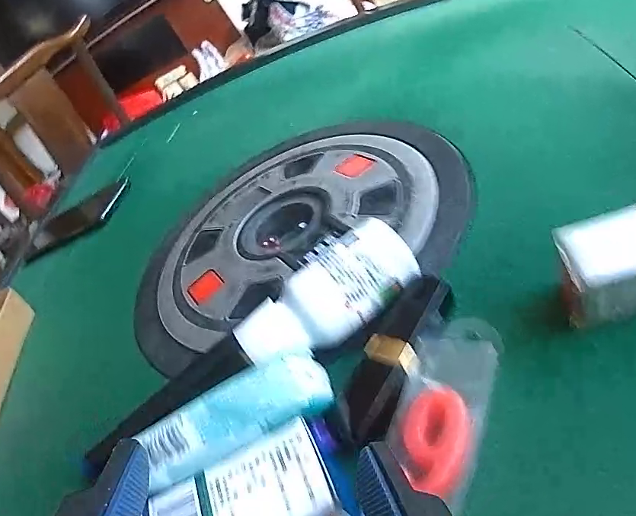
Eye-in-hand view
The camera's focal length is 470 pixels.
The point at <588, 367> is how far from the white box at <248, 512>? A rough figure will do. 13 cm.
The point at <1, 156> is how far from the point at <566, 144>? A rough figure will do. 312 cm.
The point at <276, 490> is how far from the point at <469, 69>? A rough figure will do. 34 cm.
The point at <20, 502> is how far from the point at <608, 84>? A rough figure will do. 46 cm.
